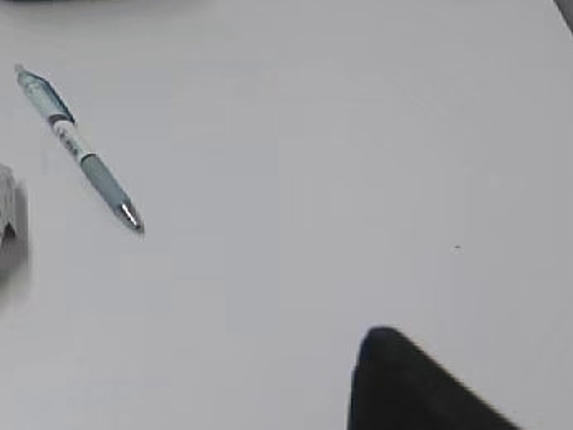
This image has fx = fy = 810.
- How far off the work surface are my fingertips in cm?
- 22.4 cm
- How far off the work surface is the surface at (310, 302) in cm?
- 0.0 cm
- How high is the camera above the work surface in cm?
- 33.6 cm
